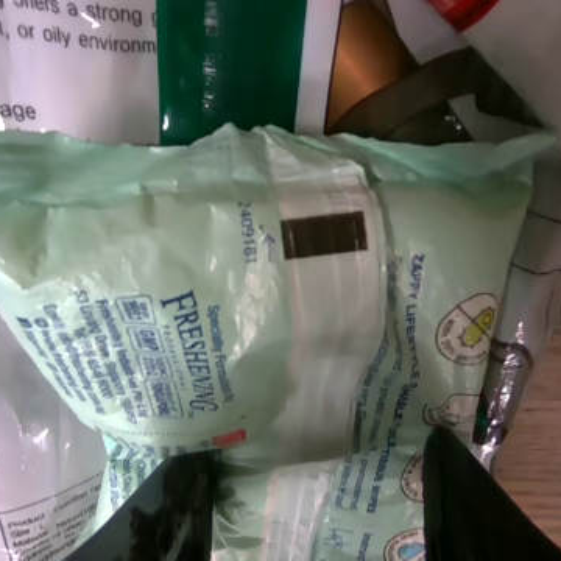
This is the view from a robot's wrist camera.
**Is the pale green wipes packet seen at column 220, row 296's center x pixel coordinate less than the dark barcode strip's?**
yes

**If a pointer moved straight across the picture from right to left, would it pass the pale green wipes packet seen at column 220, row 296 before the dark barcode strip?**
no

